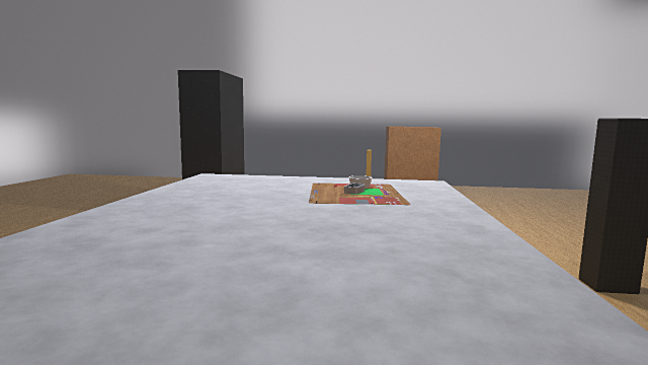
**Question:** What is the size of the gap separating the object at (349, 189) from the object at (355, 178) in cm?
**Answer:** 1.7

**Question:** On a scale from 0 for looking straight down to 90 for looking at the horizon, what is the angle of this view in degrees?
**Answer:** 81

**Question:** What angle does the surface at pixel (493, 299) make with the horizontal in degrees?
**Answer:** 0

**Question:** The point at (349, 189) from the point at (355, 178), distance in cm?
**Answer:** 8.8

